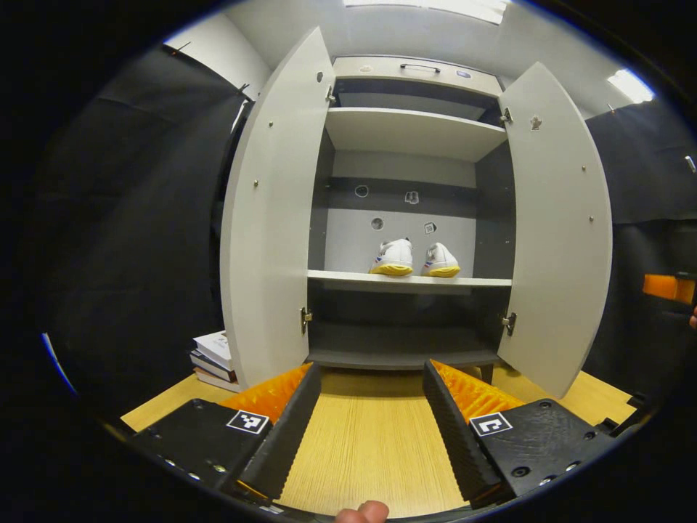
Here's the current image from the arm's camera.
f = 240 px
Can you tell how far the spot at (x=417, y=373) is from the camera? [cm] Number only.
55.2
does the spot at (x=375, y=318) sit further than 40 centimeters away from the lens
Yep.
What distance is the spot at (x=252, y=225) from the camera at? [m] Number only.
0.250
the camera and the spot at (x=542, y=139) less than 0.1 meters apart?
Nope.
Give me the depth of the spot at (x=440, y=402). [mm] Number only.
96
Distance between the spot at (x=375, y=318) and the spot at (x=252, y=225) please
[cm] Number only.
56.9
